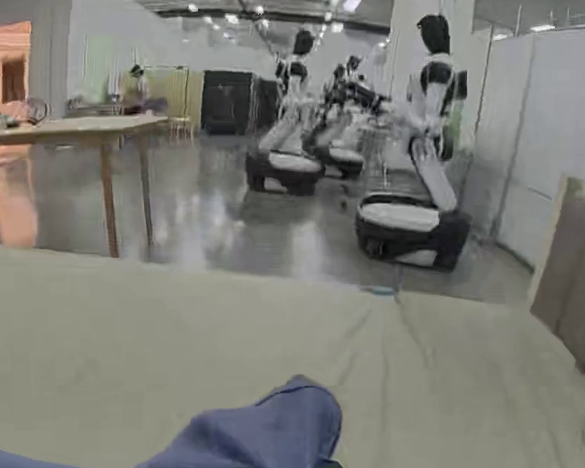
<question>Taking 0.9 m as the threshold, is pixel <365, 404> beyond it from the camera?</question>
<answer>nope</answer>
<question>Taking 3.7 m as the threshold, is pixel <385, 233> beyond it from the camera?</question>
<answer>nope</answer>
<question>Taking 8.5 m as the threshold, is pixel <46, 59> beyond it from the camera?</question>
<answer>nope</answer>
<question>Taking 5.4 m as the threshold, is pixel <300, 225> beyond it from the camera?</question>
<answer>nope</answer>
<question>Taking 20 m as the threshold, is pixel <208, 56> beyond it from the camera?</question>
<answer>nope</answer>
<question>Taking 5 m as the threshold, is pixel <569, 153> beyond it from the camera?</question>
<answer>nope</answer>
